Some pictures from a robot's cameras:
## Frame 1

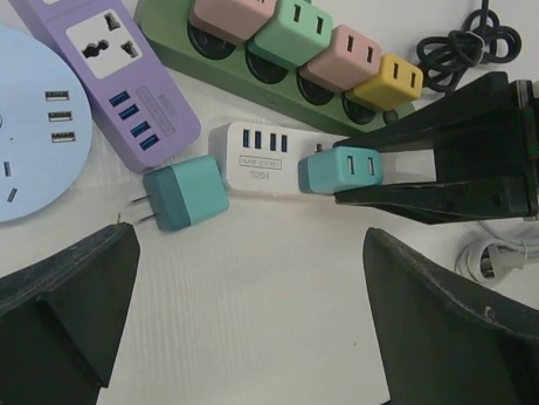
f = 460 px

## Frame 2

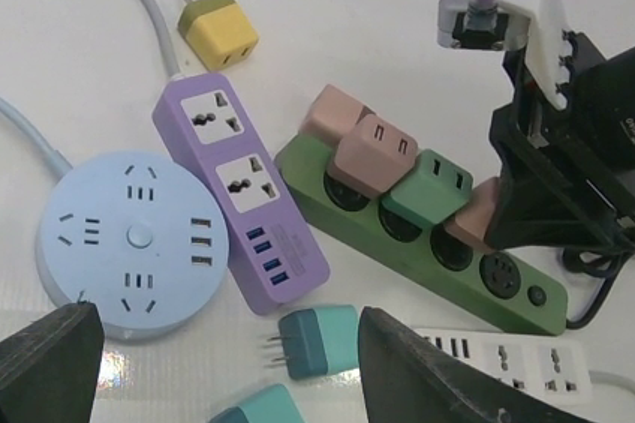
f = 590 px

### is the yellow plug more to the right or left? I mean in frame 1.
right

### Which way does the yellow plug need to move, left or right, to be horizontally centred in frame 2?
right

